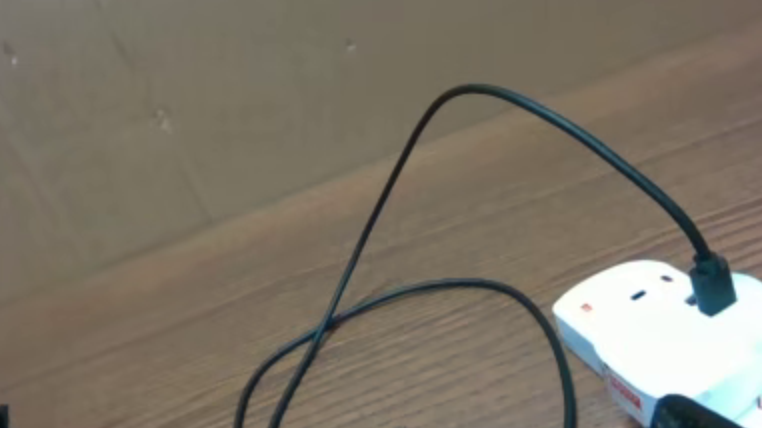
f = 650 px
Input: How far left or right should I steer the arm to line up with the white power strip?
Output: Right: 142 millimetres
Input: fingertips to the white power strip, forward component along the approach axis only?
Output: 114 millimetres
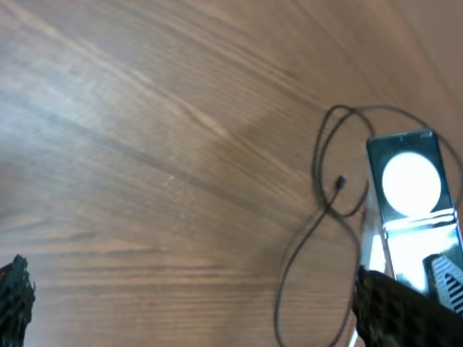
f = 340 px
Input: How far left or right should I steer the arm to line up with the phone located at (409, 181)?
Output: Right: 183 millimetres
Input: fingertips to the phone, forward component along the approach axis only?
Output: 184 millimetres
